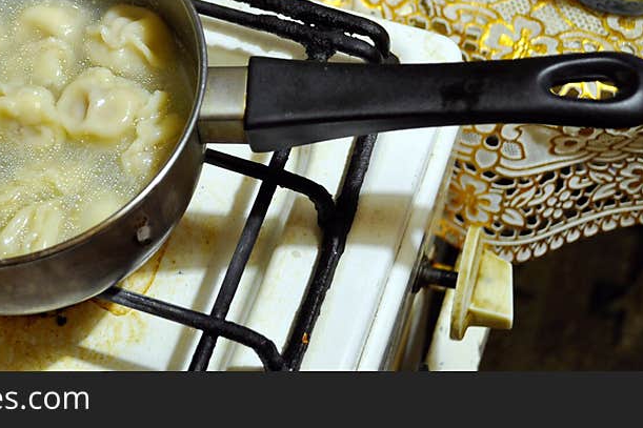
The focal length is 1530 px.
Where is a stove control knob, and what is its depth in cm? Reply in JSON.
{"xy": [481, 288], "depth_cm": 62.8}
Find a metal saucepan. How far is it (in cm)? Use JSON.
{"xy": [215, 101], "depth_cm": 57.5}
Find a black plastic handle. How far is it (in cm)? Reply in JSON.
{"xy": [440, 97], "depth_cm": 56.4}
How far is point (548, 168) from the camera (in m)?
0.825
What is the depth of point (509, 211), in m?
0.851
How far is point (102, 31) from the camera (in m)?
0.646
